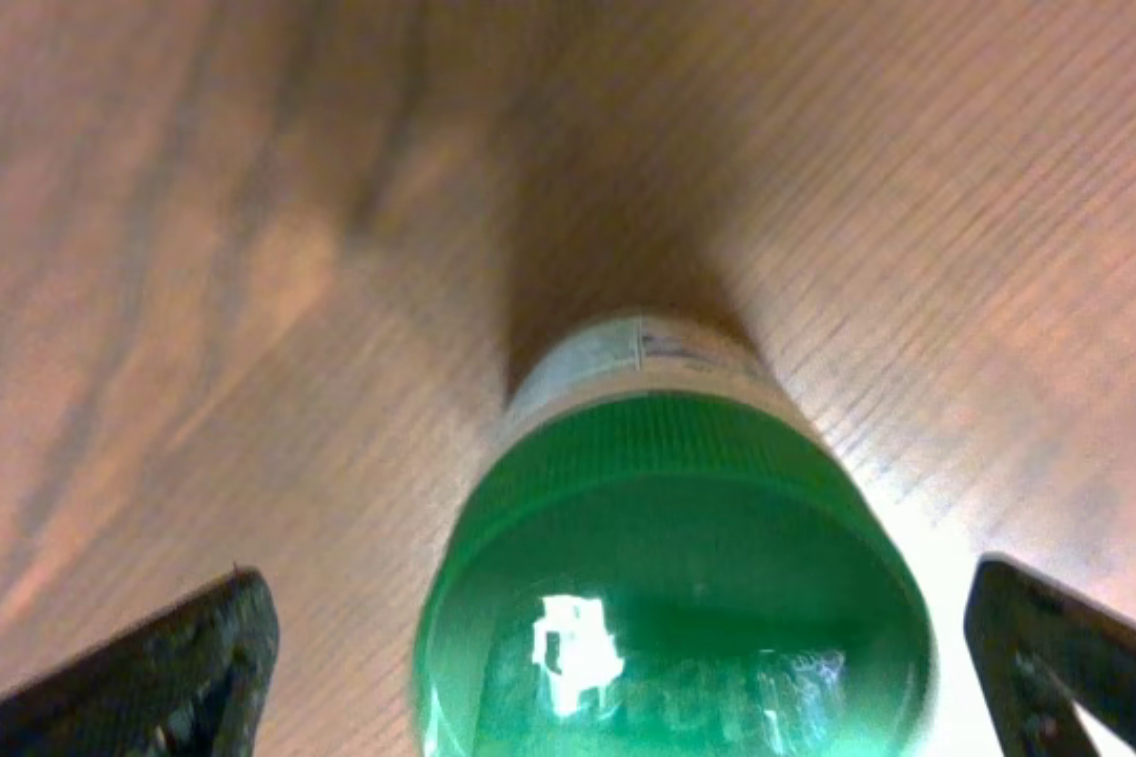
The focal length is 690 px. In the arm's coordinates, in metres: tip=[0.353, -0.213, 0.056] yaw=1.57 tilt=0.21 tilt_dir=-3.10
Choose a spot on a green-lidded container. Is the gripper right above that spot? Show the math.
Green-lidded container: at (678, 612)
Going straight down, the gripper lands at: (606, 625)
Gap right in the picture ≈ 0.009 m
Gap up in the picture ≈ 0.013 m
Picture right, in the arm's axes = (cos(yaw), sin(yaw)) = (cos(1.57), sin(1.57)) = (0.001, 1.000)
Picture up, in the arm's axes = (-sin(yaw), cos(yaw)) = (-1.000, 0.001)
Move = gap right × picture right + gap up × picture up = 0.009 × (0.001, 1.000) + 0.013 × (-1.000, 0.001) = (-0.013, 0.009) m
Target = tip + move = (0.353, -0.213) + (-0.013, 0.009) = (0.340, -0.204) m
Distance to move = √((-0.013)² + 0.009²) = 0.016 m
Lined up (within 0.02 m)? 0.016 < 0.02, so yes
